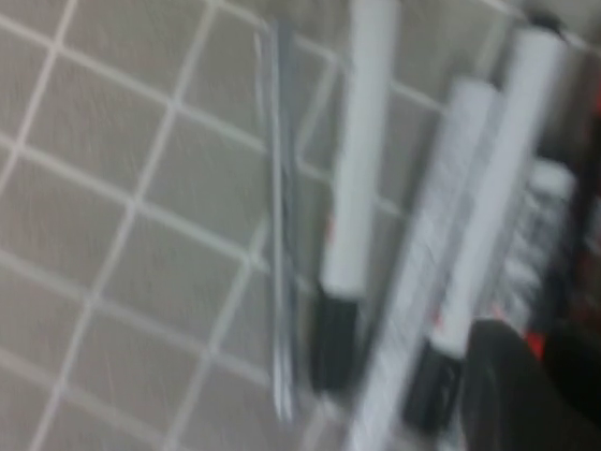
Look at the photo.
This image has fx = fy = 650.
Along the camera's viewing axis, the spot at x=468, y=101 is 23.1 centimeters out.
Between the spot at x=551, y=375 and the spot at x=75, y=430, the greater distance from the camera belongs to the spot at x=75, y=430.
The distance between the lens and the spot at x=345, y=346 is 24.5 centimeters.
The spot at x=47, y=419 is at a depth of 26.2 centimeters.
The straight-line distance between the spot at x=47, y=419 and the spot at x=66, y=212 is 8.6 centimeters.
